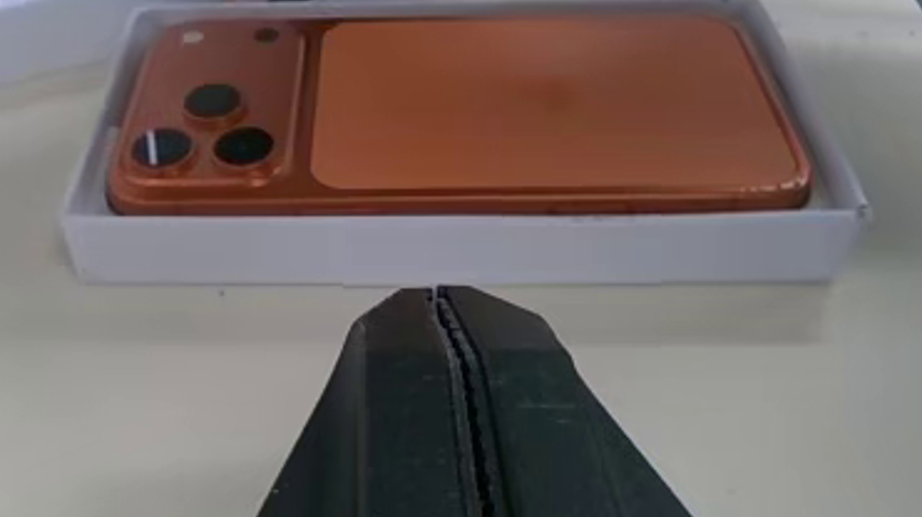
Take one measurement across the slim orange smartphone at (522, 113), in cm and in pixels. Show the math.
Real size: about 15.5 cm
Opposite edges: (124, 116), (786, 112)
Size in pixels = sqrt((786 - 124)^2 + (116 - 112)^2) = 662 px
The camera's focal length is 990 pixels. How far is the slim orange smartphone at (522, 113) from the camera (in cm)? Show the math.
Depth = focal length * real size / size in pixels = 990 * 15.5 / 662 = 23.2 cm
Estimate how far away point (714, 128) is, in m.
0.223
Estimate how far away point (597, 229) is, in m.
0.209
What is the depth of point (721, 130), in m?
0.223
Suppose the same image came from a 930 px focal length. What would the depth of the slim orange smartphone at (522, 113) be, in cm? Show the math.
Depth = focal length * real size / size in pixels = 930 * 15.5 / 662 = 21.8 cm
